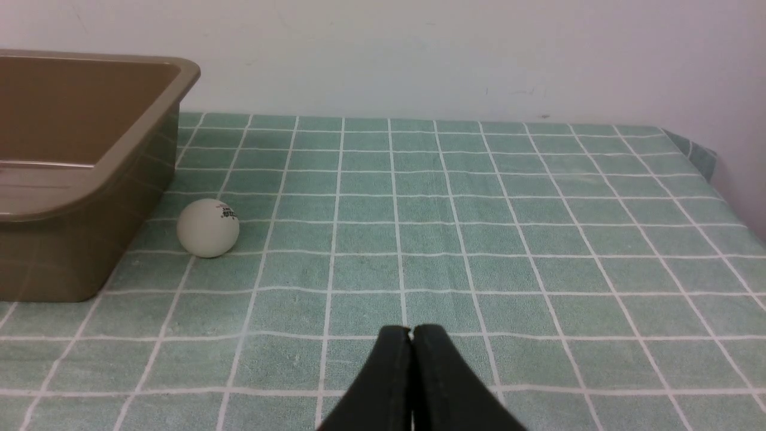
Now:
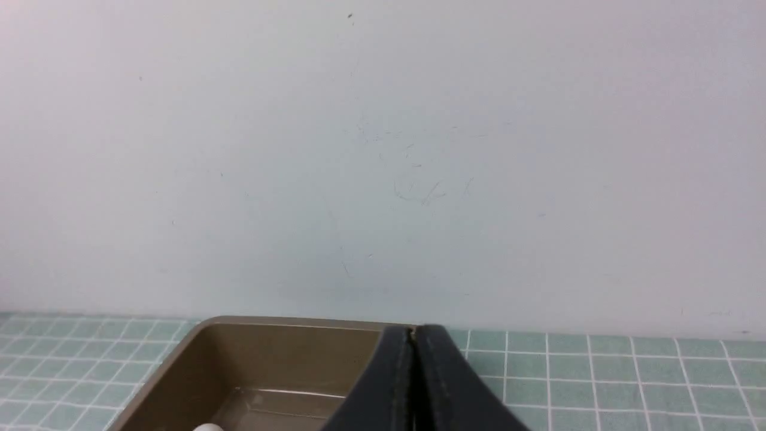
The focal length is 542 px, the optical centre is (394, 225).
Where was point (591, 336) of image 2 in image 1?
[392, 119]
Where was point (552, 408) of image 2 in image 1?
[342, 172]
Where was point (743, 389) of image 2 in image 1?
[542, 155]
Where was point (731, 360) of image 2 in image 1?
[532, 135]
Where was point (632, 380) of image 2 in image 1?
[433, 150]
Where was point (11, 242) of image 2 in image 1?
out of view
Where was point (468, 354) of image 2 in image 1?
[247, 132]
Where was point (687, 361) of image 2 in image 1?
[489, 136]
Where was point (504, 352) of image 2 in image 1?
[292, 130]
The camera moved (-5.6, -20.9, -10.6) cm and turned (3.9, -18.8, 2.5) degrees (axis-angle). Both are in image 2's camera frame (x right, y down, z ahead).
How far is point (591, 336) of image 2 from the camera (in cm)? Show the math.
In image 1: (392, 119)
Lens distortion: small
Corrected for the turn = (392, 119) rotated by (-3.9, 18.8, -2.5) degrees = (571, 149)
Parallax in y = 149 - 336 = -187 px
Pixels from centre = 149 - 225 = -76 px
Depth = (focal length * move down - pixels from centre * move ahead) / parallax = (542 * (-20.9) - (-76) * (-10.6)) / (-187) = (-11327.8 - 805.6) / (-187) = -12133.4 / (-187) = 64.9 cm
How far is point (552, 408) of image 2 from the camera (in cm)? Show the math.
In image 1: (342, 172)
Lens distortion: small
Corrected for the turn = (342, 172) rotated by (-3.9, 18.8, -2.5) degrees = (521, 207)
Parallax in y = 207 - 408 = -201 px
Pixels from centre = 207 - 225 = -18 px
Depth = (focal length * move down - pixels from centre * move ahead) / parallax = (542 * (-20.9) - (-18) * (-10.6)) / (-201) = (-11327.8 - 190.8) / (-201) = -11518.6 / (-201) = 57.3 cm
